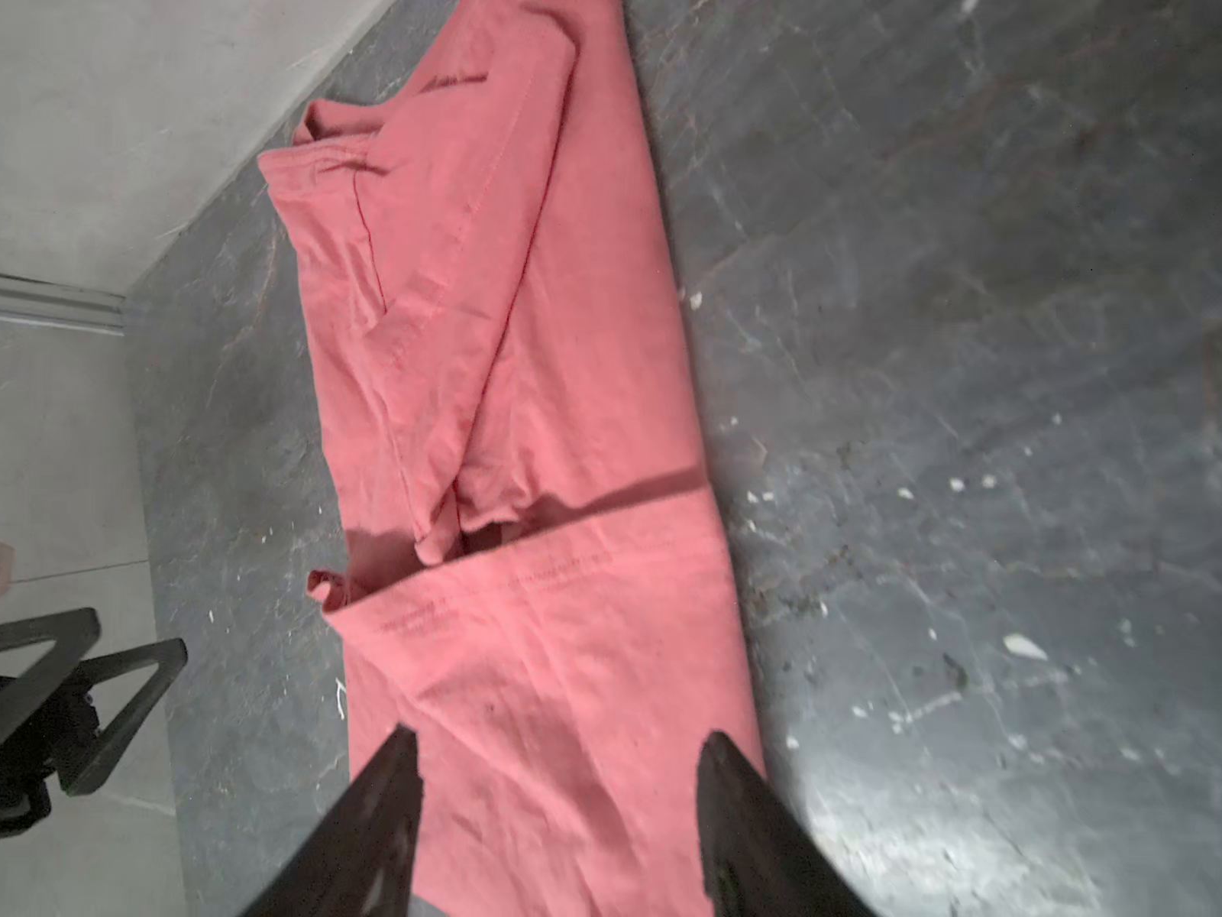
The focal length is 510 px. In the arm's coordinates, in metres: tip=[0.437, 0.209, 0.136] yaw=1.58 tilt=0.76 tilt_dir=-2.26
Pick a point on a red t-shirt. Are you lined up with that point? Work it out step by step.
Red t-shirt: pixel (531, 399)
Where the gripper would land if lowered vertically: (734, 605)
Error right in the image ≈ -0.093 m
Error up in the image ≈ 0.076 m
Image right, in the arm's axes = (cos(yaw), sin(yaw)) = (cos(1.58), sin(1.58)) = (-0.009, 1.000)
Image up, in the arm's axes = (-sin(yaw), cos(yaw)) = (-1.000, -0.009)
Move = error right × image right + error up × image up = -0.093 × (-0.009, 1.000) + 0.076 × (-1.000, -0.009) = (-0.075, -0.094) m
New position = tip + move = (0.437, 0.209) + (-0.075, -0.094) = (0.362, 0.115) m
Length of the move = √((-0.075)² + (-0.094)²) = 0.120 m
Lined up (within 0.02 m)? 0.120 ≥ 0.02, so no
